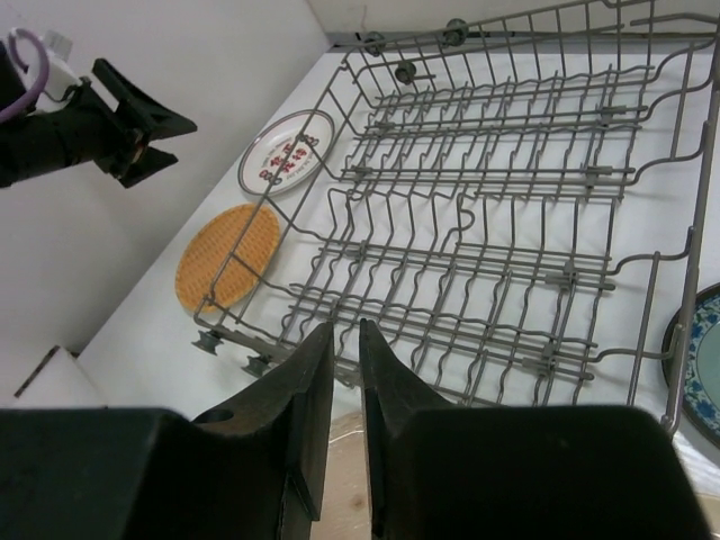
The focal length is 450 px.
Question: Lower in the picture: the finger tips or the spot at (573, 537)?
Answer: The spot at (573, 537)

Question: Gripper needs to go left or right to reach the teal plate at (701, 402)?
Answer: Right

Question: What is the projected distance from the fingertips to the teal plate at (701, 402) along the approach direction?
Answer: Roughly 1.9 in

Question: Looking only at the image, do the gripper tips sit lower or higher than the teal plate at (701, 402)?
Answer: Higher

